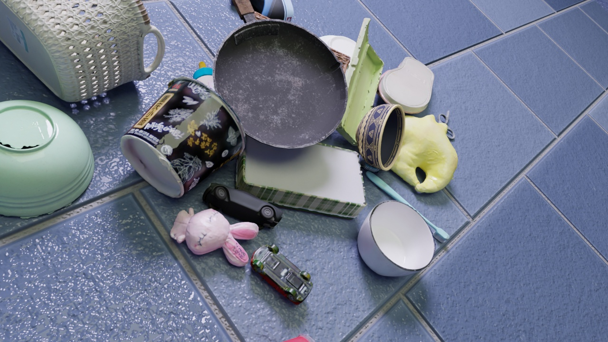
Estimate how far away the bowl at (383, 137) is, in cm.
74.8
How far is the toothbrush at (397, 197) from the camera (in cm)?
76.0
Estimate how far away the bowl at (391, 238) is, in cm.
66.6
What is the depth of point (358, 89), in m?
0.752
